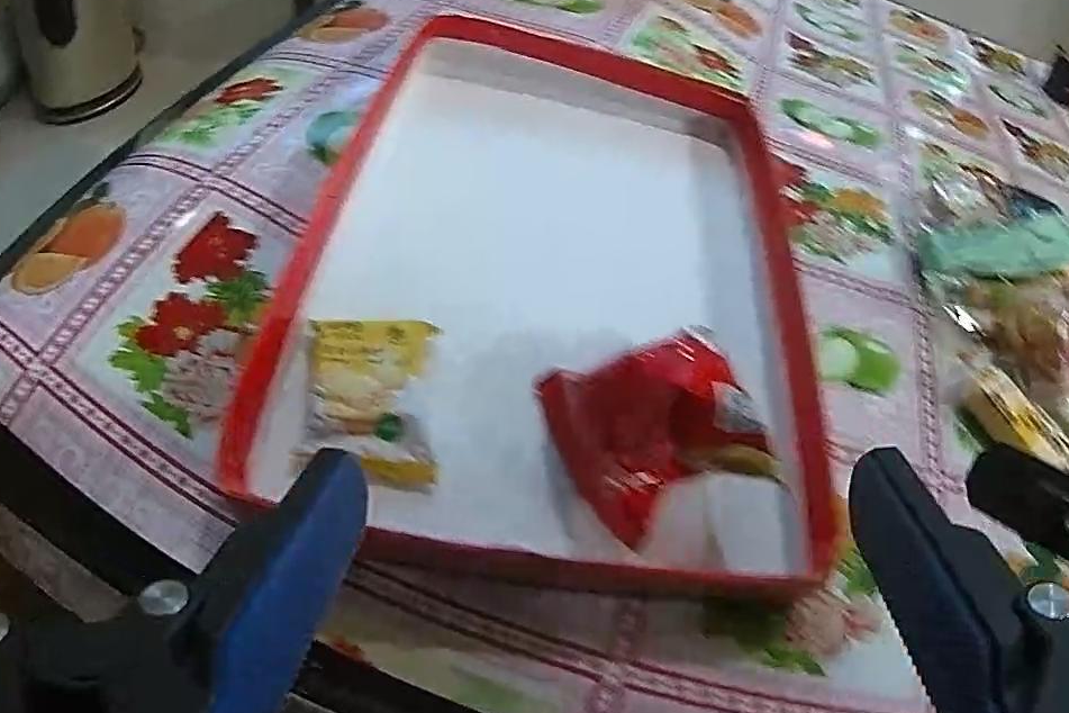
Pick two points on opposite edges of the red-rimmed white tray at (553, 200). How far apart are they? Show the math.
Physical size ≈ 21.7 cm
Edges: (294, 252), (816, 386)
Size in the image = √((816 − 294)² + (386 − 252)²) = 539 px
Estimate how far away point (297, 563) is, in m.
0.088
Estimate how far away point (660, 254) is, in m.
0.335
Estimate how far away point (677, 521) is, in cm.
24.1
